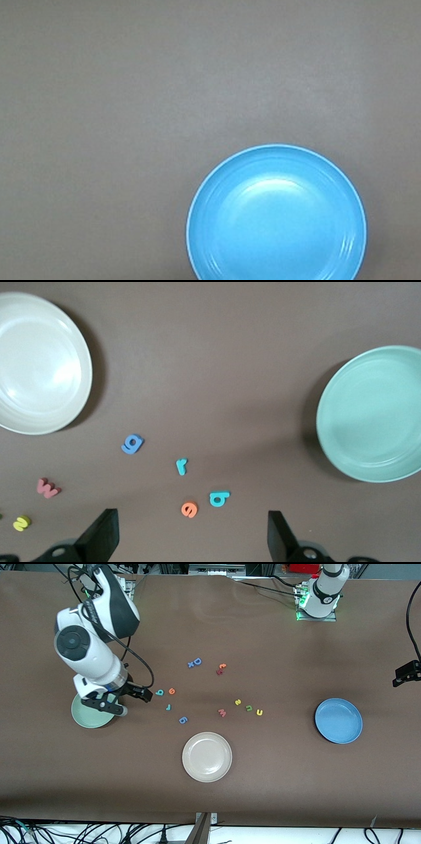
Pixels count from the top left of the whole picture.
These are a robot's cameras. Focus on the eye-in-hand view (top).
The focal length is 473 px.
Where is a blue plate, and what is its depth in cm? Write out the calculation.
Pixel: (276, 233)
Edge pixels: (186, 233), (366, 233)
Size in pixels = 366 - 186 = 180 px
True size ~ 19.8 cm
Depth = focal length * true size / size in pixels = 473 * 19.8 / 180 = 52.0 cm
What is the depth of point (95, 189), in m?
0.532
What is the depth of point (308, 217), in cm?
53.6
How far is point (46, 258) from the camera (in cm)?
53.6
